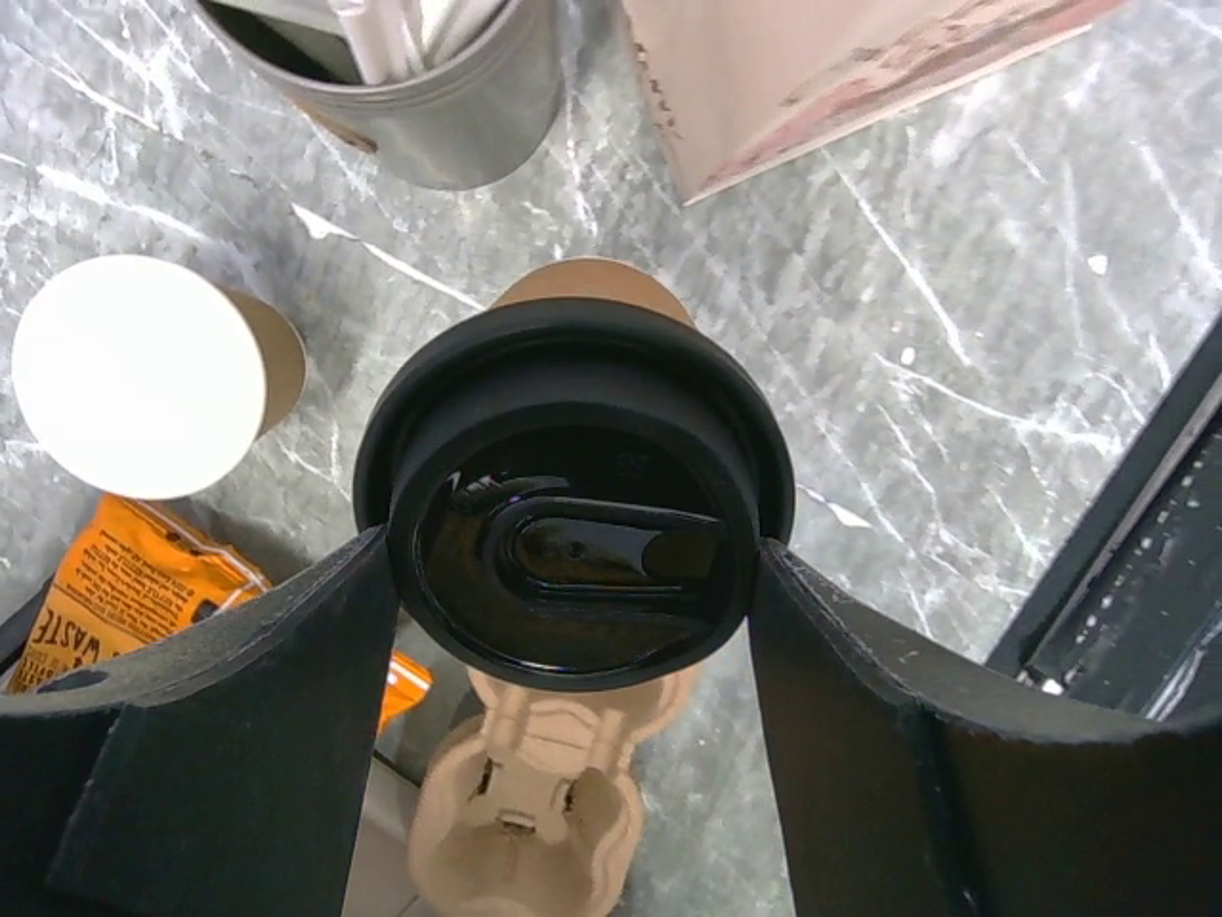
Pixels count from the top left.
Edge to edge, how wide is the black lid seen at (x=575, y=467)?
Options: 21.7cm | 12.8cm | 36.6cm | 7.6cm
7.6cm
